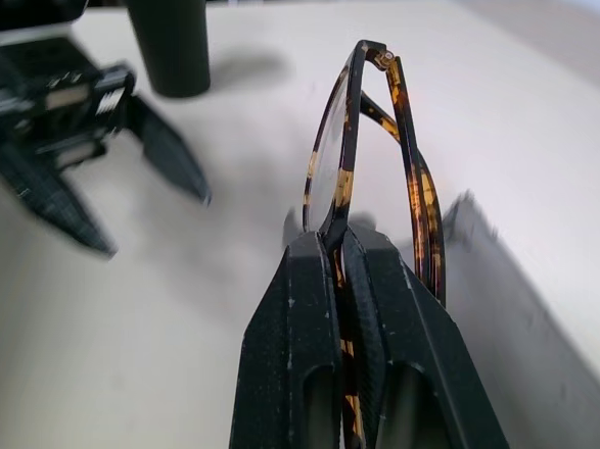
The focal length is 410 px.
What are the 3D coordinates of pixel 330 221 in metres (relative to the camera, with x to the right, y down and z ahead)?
(0.006, -0.001, 0.086)

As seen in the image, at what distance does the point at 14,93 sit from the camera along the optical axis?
0.165m

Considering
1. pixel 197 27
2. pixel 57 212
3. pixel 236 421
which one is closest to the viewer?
pixel 236 421

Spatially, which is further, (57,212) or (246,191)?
(246,191)

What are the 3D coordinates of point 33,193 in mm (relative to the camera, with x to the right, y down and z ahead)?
(-104, -12, 153)

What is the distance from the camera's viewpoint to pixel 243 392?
58 mm

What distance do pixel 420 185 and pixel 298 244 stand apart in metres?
0.036

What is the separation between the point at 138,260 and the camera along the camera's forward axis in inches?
9.49

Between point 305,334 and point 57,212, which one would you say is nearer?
point 305,334

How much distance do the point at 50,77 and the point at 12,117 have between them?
0.077ft

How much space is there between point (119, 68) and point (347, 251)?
16.8 cm

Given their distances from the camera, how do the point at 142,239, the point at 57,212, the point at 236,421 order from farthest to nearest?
the point at 142,239 > the point at 57,212 > the point at 236,421

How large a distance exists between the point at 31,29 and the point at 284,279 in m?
0.191

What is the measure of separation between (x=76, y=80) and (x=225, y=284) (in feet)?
0.418

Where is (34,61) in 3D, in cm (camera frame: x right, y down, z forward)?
(-11.8, -7.2, 17.3)

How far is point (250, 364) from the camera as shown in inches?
2.38

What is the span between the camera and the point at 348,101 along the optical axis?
0.095 meters

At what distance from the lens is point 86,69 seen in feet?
0.589

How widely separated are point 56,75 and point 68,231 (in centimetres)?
7.2

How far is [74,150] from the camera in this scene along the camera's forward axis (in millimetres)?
194

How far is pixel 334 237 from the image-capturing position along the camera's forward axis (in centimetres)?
8.5

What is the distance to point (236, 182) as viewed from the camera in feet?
0.965

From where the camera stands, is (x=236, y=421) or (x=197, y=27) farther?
(x=197, y=27)
